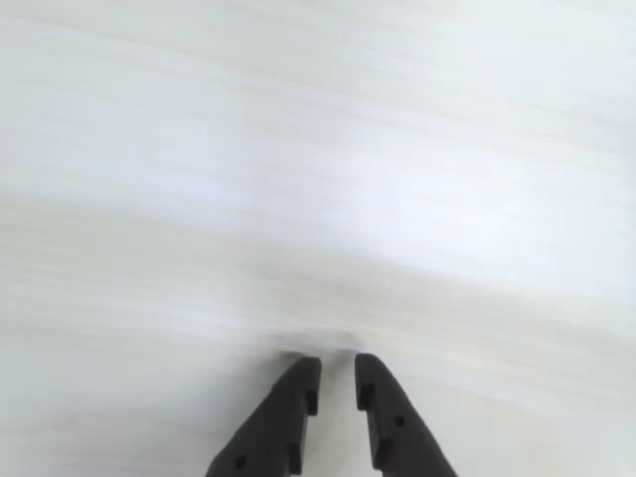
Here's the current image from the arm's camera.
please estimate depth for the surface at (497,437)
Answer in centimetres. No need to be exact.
~13cm
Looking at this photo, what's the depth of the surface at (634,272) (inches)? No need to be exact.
~5in
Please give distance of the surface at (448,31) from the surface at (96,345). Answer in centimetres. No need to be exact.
~17cm
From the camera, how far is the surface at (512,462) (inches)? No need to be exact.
~5in
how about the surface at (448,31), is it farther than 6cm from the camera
yes
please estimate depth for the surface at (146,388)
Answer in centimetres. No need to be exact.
~12cm
